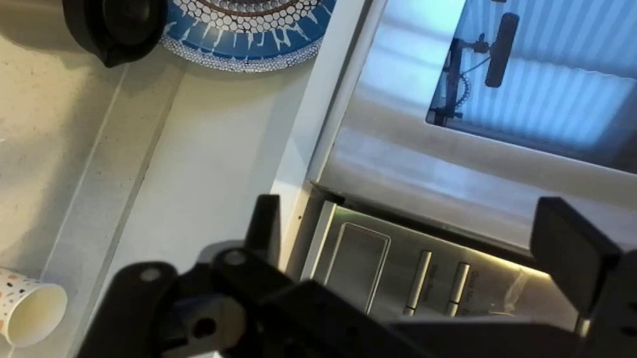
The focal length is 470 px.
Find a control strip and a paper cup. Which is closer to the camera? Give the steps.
Control strip: at (385, 261), depth ≈ 27.5 cm
Paper cup: at (21, 302), depth ≈ 63.0 cm
Compare the depths: 27.5 < 63.0
Closer to the camera: control strip
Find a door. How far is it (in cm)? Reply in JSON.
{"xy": [481, 167], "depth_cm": 23.4}
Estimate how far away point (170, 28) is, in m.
0.682
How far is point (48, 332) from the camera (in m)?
0.657
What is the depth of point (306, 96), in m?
0.299
